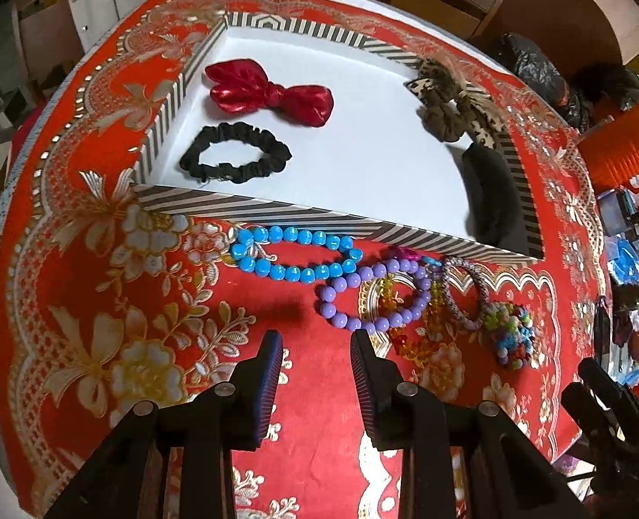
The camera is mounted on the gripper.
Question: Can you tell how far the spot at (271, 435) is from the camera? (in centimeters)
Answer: 13.8 centimeters.

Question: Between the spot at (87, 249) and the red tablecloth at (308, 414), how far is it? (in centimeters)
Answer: 17.9 centimeters.

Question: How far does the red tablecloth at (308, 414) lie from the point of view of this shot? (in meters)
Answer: 0.148 meters.

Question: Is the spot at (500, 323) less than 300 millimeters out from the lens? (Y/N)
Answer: Y.

